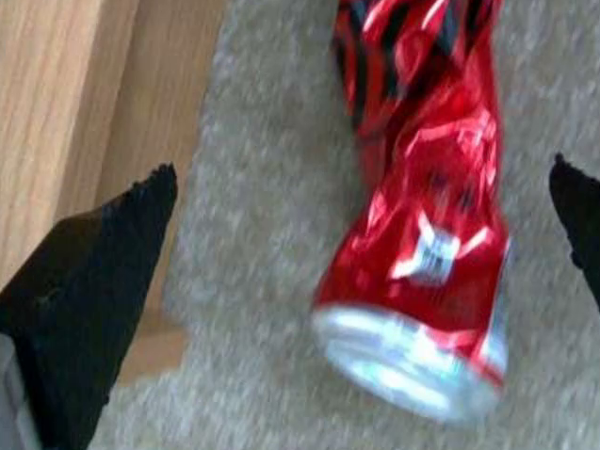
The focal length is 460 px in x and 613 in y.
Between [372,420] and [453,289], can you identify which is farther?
[372,420]

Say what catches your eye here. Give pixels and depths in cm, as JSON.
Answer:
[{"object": "crushed red can", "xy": [417, 127], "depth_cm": 13.2}]

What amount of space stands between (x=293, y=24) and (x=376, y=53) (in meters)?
0.068

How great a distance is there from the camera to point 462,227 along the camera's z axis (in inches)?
4.96

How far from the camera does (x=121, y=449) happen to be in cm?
20.9

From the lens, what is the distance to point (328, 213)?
0.589ft

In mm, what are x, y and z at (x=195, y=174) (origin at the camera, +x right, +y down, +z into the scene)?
(-45, -17, 203)

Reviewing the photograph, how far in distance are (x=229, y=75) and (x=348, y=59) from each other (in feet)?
0.245

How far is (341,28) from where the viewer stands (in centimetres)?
13.9

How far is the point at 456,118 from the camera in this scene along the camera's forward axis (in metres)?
0.129

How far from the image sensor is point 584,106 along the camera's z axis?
0.487 feet

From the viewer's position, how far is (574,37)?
15.0 cm

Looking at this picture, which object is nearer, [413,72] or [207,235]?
[413,72]

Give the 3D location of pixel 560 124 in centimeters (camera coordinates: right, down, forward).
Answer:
(9.0, -2.6, 15.1)

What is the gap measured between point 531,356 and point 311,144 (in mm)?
98

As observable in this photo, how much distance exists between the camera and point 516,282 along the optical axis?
0.504ft

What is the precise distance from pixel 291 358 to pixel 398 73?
0.094 metres

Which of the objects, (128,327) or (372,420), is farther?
(372,420)
